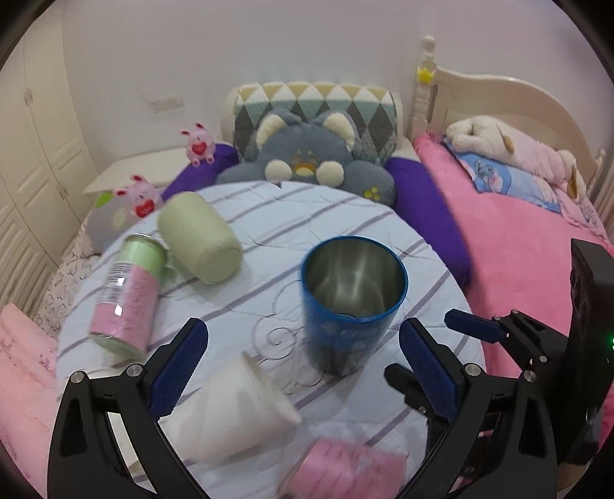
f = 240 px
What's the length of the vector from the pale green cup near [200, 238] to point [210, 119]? 45.2 in
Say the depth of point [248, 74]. 33.9 in
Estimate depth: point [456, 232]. 20.5 in
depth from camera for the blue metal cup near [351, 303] 7.3 in
